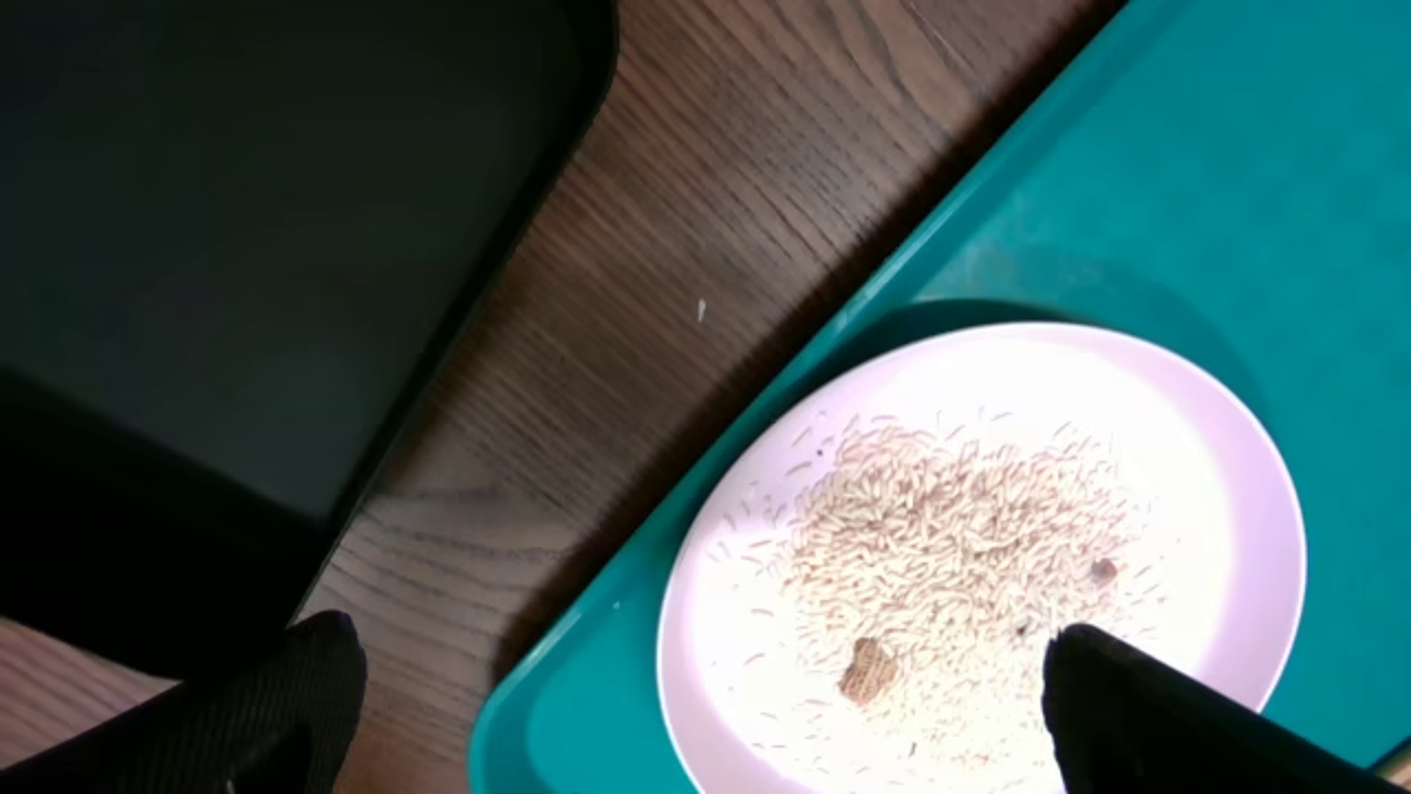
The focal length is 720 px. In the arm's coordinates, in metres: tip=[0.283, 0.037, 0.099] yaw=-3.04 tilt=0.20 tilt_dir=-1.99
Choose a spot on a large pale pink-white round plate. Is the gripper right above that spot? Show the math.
Large pale pink-white round plate: pixel (1054, 373)
Spot straight below the gripper: (668, 412)
Offset right in the picture ≈ 0.102 m
Offset up in the picture ≈ 0.014 m
Picture right, in the arm's axes = (cos(yaw), sin(yaw)) = (cos(-3.04), sin(-3.04)) = (-0.995, -0.101)
Picture up, in the arm's axes = (-sin(yaw), cos(yaw)) = (0.101, -0.995)
Move = offset right × picture right + offset up × picture up = 0.102 × (-0.995, -0.101) + 0.014 × (0.101, -0.995) = (-0.100, -0.024) m
Target = tip + move = (0.283, 0.037) + (-0.100, -0.024) = (0.183, 0.013) m
Distance to move = √((-0.100)² + (-0.024)²) = 0.103 m
Lined up (within 0.02 m)? 0.103 ≥ 0.02, so no
